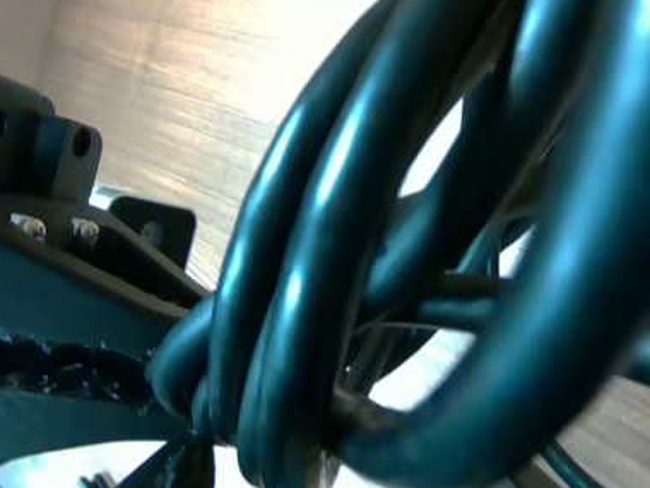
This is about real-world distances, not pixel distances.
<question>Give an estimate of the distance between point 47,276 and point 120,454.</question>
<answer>My estimate is 17.9 in.</answer>
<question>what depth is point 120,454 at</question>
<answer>19.4 in from the camera.</answer>
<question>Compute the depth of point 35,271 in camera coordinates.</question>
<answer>Depth: 3.8 in.</answer>
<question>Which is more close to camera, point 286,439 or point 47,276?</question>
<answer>Point 286,439, by the look of it.</answer>
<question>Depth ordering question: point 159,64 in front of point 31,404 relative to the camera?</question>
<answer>No</answer>
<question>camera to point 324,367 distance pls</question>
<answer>The depth is 2.3 in.</answer>
